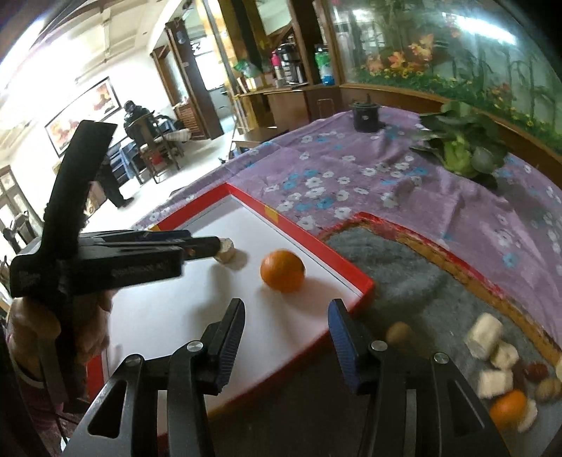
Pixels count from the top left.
Operator: Can you estimate how far the surface at column 338, row 272 is from the surface at column 352, row 95, in centimeters? Leave out the unit.
Robot: 141
Operator: does the surface at column 352, row 95 sit closer to the lens than the surface at column 162, row 190 does
Answer yes or no.
Robot: yes
Operator: Which of the surface at column 175, row 169 and the surface at column 338, row 272 is at the front, depth-wise?
Robot: surface at column 338, row 272
Operator: From the camera's point of view, is the surface at column 274, row 100 or the surface at column 228, row 244 farther away?
Robot: surface at column 274, row 100
